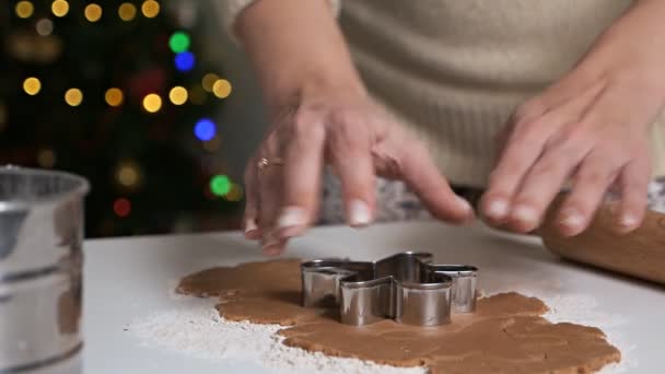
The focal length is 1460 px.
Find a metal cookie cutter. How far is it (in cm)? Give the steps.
Pixel: (391, 289)
Endpoints: (303, 284), (474, 291)
Size in pixels = √((474 − 303)² + (291 − 284)²) = 171 px
True size ≈ 9.0 cm
Depth = focal length × true size / size in pixels = 1460 × 9.0 / 171 = 76.8 cm
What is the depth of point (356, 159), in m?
0.78
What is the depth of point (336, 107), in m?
0.81
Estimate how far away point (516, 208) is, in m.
0.78
